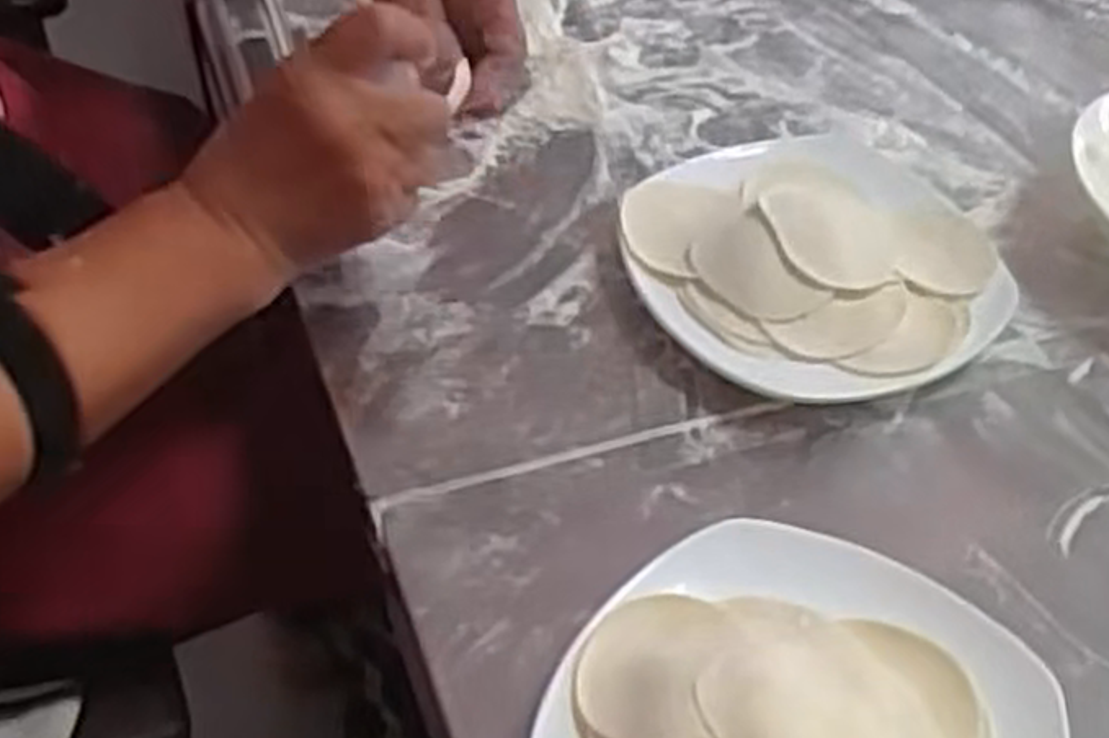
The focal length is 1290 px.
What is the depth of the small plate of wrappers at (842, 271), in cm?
64.2
